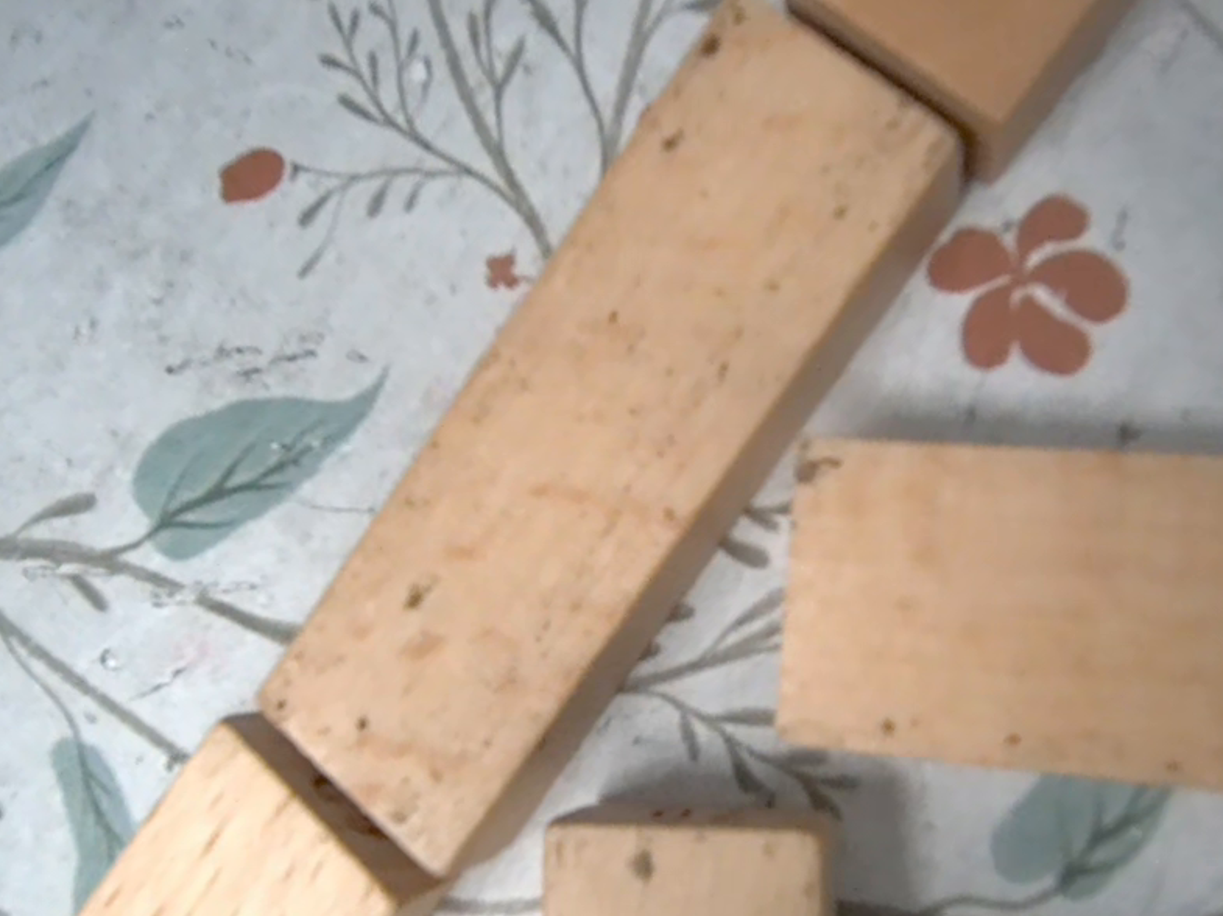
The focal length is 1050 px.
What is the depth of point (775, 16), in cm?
9.1
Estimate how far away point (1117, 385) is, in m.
0.097
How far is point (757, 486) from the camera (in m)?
0.101
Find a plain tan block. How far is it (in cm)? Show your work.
Pixel: (761, 220)
Endpoints: (355, 798), (864, 68)
Apparent size = sqrt((864 - 355)**2 + (798 - 68)**2) = 890 px
Physical size ~ 7.4 cm
Depth = focal length * physical size / apparent size = 1050 * 7.4 / 890 = 8.7 cm
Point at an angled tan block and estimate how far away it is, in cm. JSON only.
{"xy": [251, 915], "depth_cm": 9.7}
